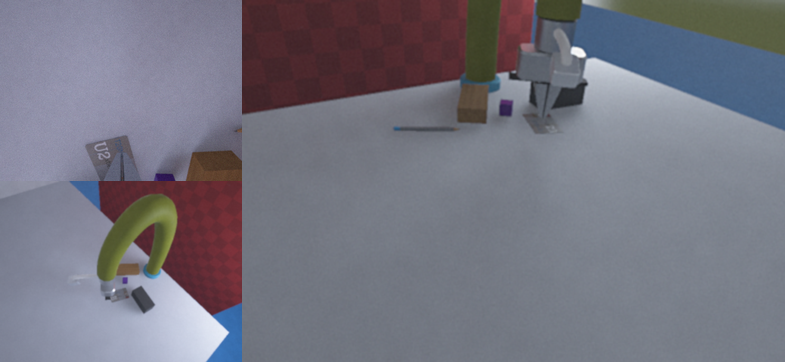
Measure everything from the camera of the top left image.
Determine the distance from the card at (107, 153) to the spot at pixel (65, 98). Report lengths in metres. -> That's roughly 0.088 m.
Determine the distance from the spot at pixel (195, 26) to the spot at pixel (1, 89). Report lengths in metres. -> That's roughly 0.199 m.
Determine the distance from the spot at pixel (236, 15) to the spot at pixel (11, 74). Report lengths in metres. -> That's roughly 0.217 m.
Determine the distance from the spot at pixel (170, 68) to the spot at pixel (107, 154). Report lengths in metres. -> That's roughly 0.130 m.
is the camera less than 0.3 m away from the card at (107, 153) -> yes
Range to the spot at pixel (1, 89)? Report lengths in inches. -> It's 5.8 in away.
